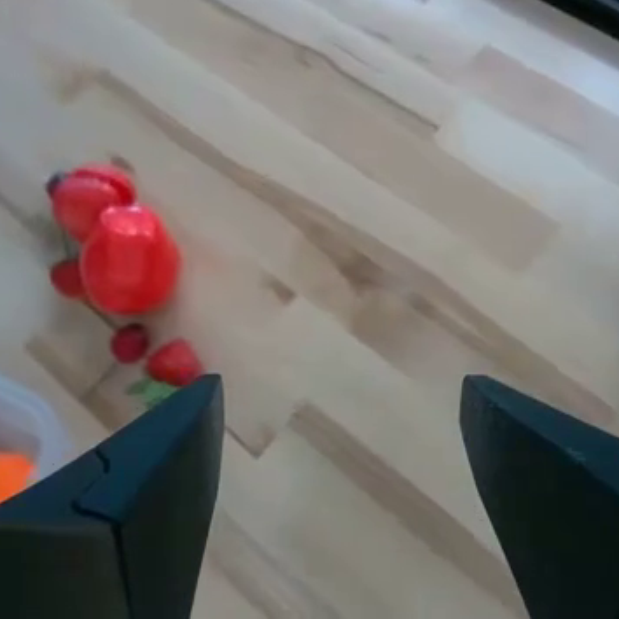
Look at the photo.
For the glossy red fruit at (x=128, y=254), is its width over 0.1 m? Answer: No.
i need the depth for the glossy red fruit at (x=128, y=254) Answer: 30.4 cm.
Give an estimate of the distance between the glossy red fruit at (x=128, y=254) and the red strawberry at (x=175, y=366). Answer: 6.5 cm.
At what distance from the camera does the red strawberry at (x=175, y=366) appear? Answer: 30.7 cm.
